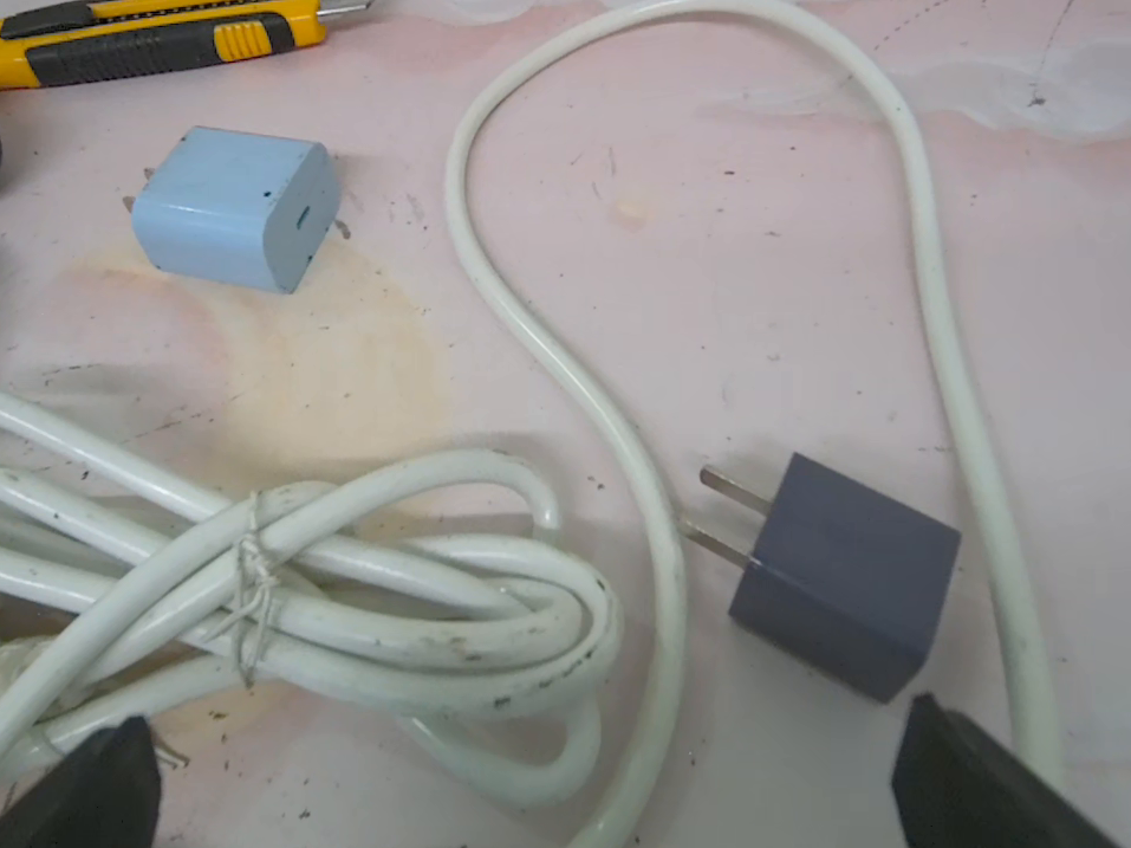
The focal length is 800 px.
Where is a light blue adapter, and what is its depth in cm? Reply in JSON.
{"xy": [234, 207], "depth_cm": 22.1}
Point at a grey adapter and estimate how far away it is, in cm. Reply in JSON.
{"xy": [843, 593], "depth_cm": 14.7}
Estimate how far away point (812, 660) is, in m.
0.160
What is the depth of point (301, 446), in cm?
20.5
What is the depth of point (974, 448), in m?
0.188
